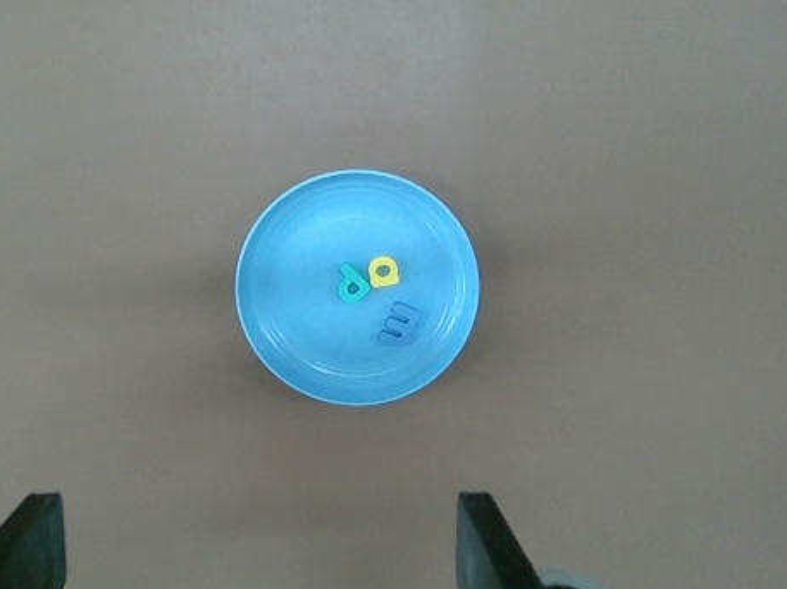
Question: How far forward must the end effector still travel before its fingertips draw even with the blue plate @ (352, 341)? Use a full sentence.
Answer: The approach depth from the fingertips to the blue plate @ (352, 341) is about 40.0 cm.

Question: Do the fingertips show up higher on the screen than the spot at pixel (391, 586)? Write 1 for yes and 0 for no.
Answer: 1.

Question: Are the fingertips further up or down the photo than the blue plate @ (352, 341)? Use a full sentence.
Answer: The fingertips are further down in the photo.

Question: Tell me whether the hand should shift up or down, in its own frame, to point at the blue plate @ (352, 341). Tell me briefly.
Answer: Shift down.

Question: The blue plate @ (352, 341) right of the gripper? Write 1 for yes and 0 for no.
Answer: 1

